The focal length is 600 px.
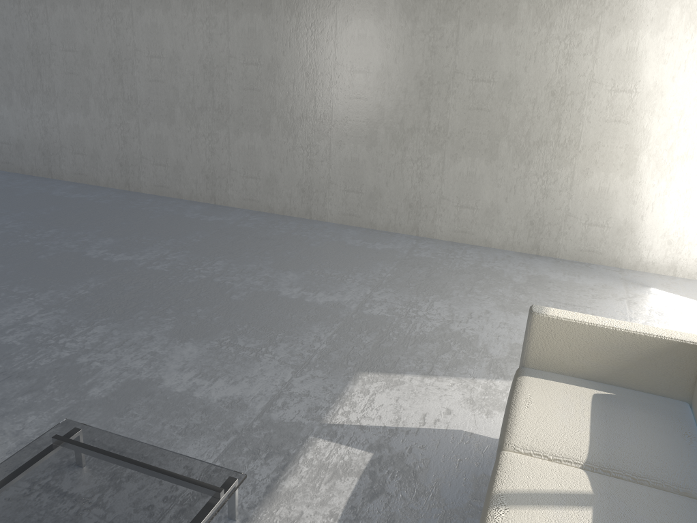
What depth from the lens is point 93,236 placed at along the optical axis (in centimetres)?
468

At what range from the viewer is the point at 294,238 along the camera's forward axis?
4938mm

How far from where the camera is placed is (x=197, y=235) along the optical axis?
16.0 feet

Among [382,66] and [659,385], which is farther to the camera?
[382,66]

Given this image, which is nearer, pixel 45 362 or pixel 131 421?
pixel 131 421

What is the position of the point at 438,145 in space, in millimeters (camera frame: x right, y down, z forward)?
(727, -940, 4905)

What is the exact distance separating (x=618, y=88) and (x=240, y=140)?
316 cm

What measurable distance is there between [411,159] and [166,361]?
9.29 ft

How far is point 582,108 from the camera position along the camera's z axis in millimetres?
4455

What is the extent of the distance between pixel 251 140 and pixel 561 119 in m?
2.64

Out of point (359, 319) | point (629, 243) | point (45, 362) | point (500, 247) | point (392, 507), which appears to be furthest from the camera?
point (500, 247)

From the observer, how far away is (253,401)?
2.66 metres

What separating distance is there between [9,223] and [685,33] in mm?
5230

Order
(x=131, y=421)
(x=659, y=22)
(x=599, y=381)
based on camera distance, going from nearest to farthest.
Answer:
(x=599, y=381) < (x=131, y=421) < (x=659, y=22)

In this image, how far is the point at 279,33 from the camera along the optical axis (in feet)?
16.7

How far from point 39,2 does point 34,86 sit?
820 mm

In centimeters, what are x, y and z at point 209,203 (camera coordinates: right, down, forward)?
(-134, -56, 583)

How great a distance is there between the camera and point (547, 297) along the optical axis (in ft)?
13.2

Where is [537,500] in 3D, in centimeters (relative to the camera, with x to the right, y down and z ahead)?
(51, 64, 162)

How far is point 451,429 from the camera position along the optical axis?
2550 mm

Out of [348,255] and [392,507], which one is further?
[348,255]

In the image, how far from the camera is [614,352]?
221 cm

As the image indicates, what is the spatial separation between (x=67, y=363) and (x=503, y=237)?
3.39 m
